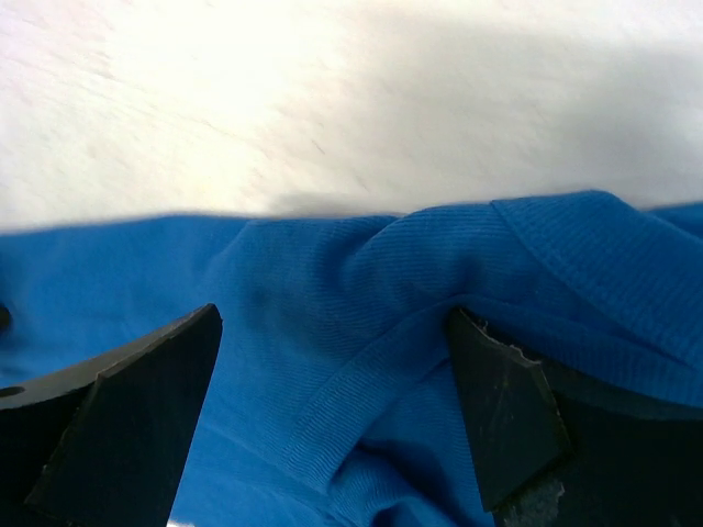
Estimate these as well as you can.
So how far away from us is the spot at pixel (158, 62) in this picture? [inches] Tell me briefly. Depth: 7.4 inches.
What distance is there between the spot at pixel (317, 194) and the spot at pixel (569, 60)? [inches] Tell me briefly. 3.6 inches or so.
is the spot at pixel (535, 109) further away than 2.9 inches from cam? yes
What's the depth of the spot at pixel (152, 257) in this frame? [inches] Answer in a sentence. It's about 8.7 inches away.
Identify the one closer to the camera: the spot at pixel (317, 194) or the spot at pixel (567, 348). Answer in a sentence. The spot at pixel (567, 348) is in front.
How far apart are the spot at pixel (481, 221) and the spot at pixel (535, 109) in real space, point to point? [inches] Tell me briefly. ~1.4 inches
